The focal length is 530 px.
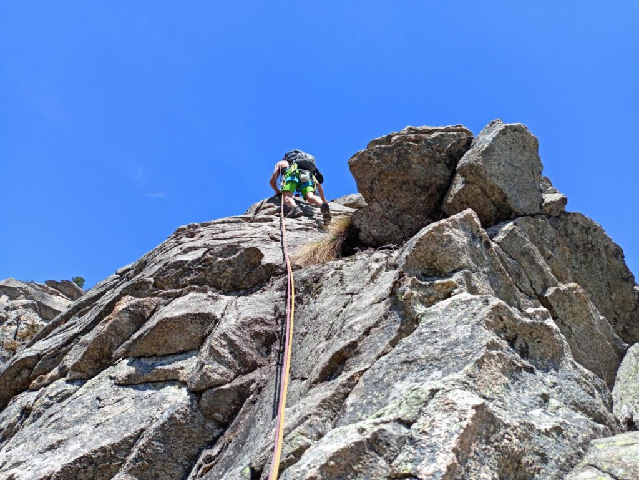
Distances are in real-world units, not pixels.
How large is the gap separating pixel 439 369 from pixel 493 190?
482 centimetres

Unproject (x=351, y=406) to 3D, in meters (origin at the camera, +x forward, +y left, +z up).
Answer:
(5.13, -0.30, -1.60)

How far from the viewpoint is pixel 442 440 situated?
392 centimetres

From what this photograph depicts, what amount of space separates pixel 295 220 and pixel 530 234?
633 centimetres

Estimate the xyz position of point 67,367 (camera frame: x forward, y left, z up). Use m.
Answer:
(9.41, 4.47, -2.27)

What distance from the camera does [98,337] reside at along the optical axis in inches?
370

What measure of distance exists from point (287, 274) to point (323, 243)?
1.10 m

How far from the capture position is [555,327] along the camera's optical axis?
592 cm

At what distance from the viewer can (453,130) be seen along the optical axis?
1058 cm

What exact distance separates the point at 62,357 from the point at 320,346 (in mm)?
5804

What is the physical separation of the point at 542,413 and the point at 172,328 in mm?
5967

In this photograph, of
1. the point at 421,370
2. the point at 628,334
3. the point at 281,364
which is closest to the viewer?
the point at 421,370

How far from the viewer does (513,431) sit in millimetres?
4238

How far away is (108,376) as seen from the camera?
344 inches

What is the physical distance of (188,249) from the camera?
11484 millimetres

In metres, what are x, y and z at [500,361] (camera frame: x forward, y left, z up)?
(4.98, -1.69, -1.14)

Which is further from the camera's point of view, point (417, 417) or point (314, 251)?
point (314, 251)

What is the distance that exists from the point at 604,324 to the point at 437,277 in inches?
139

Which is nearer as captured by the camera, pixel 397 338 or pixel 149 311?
pixel 397 338

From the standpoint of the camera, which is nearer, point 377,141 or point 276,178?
point 377,141

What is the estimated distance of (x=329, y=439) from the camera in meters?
4.46

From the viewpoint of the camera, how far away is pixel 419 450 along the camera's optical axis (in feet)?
13.0

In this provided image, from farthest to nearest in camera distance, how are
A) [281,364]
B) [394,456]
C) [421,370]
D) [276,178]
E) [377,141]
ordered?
[276,178]
[377,141]
[281,364]
[421,370]
[394,456]
